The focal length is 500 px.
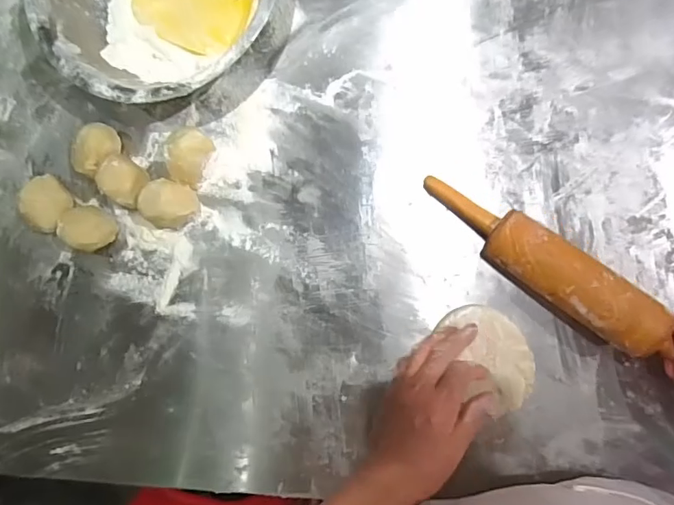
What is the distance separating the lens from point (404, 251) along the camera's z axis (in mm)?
539

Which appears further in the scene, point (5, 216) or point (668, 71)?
point (5, 216)

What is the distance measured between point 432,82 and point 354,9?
122 millimetres

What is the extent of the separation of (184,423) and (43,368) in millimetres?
183

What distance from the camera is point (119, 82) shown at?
1.725 ft

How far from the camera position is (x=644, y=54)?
0.505 metres

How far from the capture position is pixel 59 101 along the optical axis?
0.614m

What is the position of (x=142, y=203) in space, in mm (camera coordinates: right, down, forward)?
(-207, -53, 537)

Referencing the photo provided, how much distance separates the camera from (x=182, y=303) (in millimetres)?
576

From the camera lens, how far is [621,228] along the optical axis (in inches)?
19.87

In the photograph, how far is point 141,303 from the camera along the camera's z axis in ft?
1.916

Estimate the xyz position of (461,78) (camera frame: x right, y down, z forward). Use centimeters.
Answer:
(13.6, -19.1, 54.1)

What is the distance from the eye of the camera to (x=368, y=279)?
542 millimetres

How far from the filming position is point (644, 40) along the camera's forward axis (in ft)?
1.658

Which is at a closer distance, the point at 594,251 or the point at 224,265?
the point at 594,251

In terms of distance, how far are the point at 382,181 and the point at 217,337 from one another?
25.2 centimetres

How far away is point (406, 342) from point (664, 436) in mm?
263

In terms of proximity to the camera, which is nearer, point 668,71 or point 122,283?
point 668,71

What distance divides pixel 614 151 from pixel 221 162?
0.422 m

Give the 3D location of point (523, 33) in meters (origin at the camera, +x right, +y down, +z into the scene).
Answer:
(0.201, -0.236, 0.528)

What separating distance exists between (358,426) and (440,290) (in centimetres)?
16.9
